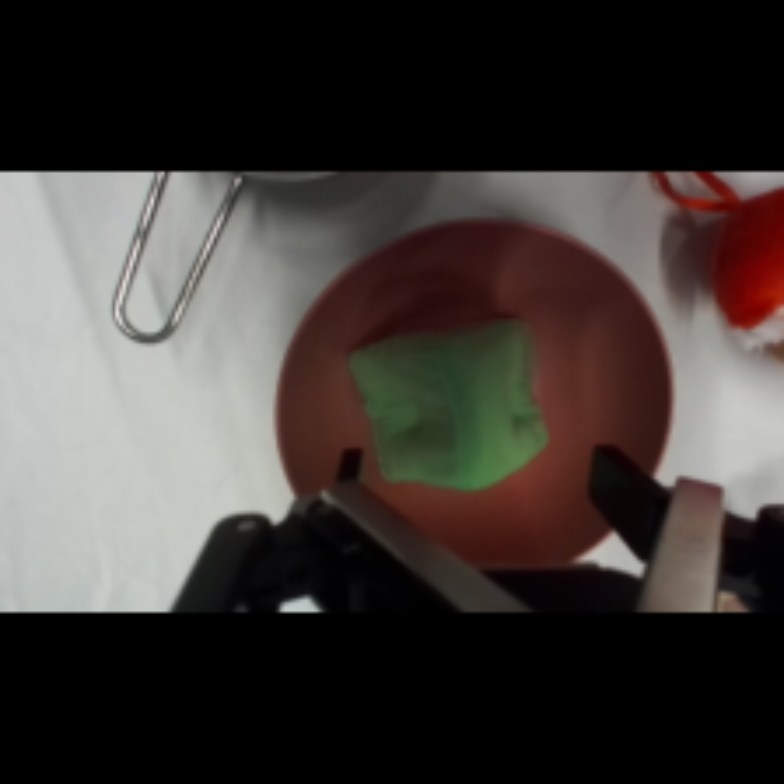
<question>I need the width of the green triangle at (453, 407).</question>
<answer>0.083 m</answer>
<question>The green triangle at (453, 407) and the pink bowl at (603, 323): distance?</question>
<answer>0.079 m</answer>
